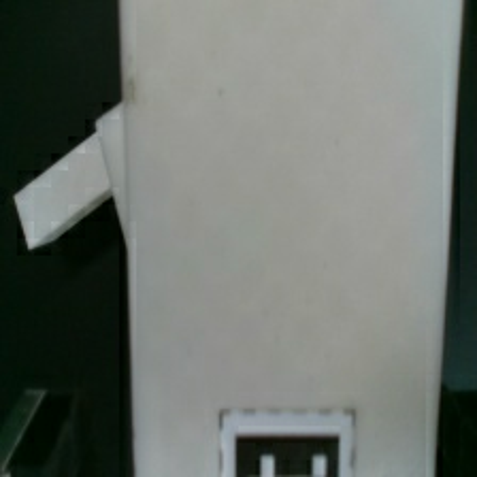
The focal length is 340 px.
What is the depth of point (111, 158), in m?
0.098
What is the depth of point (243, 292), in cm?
6.0
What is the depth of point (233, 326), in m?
0.061
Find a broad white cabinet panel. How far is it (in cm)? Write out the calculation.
Position in the image: (277, 214)
Edge pixels: (126, 238), (448, 238)
Size in pixels = 448 - 126 = 322 px
Physical size ≈ 5.6 cm
Distance = focal length * physical size / size in pixels = 340 * 5.6 / 322 = 5.9 cm
